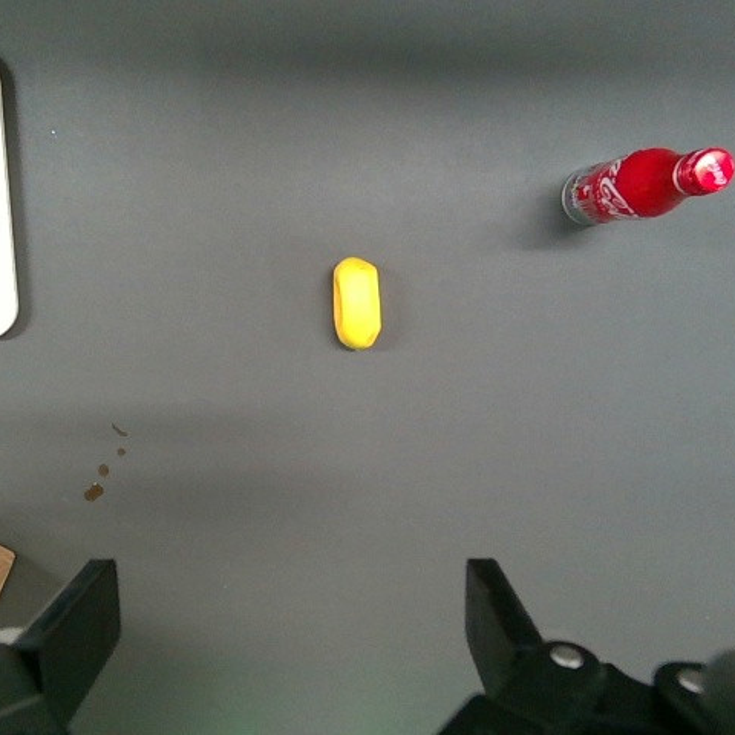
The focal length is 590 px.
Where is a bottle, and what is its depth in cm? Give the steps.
Position in the image: (640, 184)
Opposite edges: (637, 150), (659, 214)
Apparent span = √((659 - 637)² + (214 - 150)²) = 68 px
Real span ≈ 5.1 cm
Depth = focal length · real span / apparent span = 590 · 5.1 / 68 = 44.2 cm
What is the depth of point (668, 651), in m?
0.634
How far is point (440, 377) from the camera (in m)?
0.576
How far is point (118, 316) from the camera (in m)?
0.566
